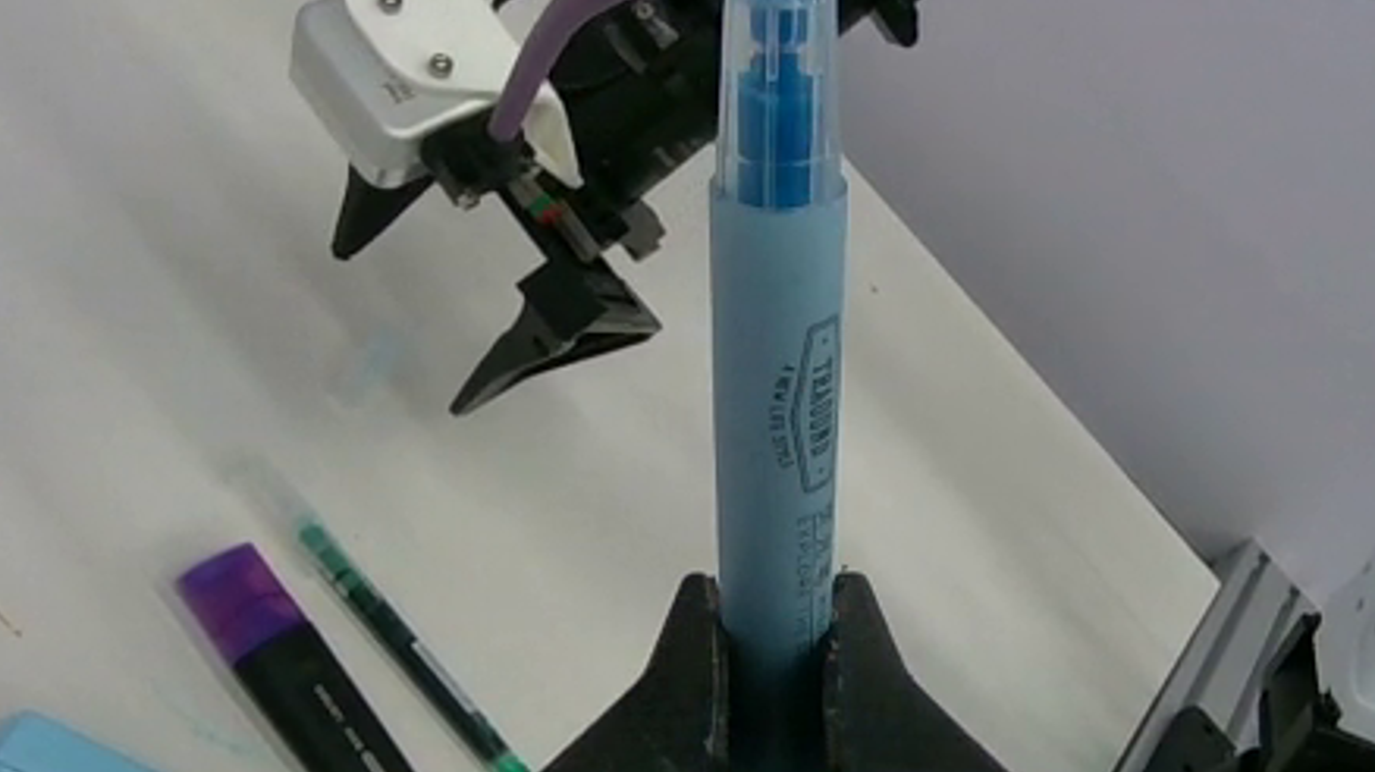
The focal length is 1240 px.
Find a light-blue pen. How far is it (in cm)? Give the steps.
Location: (780, 177)
Endpoints: (714, 340), (839, 340)
Size in the image = 839 − 714 = 125 px
Real size ≈ 1.0 cm
Distance = focal length × real size / size in the image = 1240 × 1.0 / 125 = 9.9 cm
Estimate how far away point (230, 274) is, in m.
0.46
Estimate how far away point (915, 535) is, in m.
0.62
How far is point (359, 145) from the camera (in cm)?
29.1
